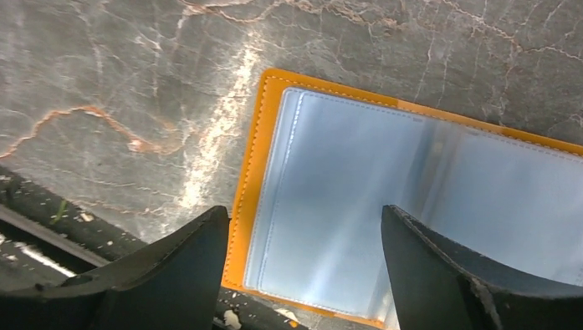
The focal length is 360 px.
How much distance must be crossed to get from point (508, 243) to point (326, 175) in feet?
0.269

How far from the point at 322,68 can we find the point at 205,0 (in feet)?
0.187

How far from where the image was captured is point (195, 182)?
6.71 inches

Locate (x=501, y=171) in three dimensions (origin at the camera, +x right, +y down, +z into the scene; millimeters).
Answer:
(87, 3, 144)

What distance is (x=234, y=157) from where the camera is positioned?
0.165 meters

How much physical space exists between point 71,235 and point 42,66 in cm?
9.0

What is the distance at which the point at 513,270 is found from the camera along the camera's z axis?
0.262 ft

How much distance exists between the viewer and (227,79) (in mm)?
159

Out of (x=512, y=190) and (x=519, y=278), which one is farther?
(x=512, y=190)

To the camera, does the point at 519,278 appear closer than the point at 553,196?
Yes

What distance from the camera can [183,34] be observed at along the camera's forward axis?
159 mm

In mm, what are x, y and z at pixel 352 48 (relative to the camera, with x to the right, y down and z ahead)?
(26, -48, 149)

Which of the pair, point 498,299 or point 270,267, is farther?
point 270,267

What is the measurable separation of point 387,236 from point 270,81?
80 millimetres

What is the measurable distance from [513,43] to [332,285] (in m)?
0.128

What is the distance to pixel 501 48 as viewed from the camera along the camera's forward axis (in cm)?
14.1

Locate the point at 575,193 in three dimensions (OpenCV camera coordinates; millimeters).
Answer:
(117, 12, 142)

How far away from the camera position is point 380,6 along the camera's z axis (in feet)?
0.475

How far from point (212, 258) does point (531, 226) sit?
0.423 feet

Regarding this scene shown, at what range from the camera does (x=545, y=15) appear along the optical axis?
136 mm

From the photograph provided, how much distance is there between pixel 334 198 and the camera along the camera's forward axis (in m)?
0.158

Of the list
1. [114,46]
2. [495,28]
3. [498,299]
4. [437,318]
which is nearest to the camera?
[498,299]

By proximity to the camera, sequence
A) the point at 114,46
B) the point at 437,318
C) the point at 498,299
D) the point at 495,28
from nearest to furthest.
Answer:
the point at 498,299, the point at 437,318, the point at 495,28, the point at 114,46
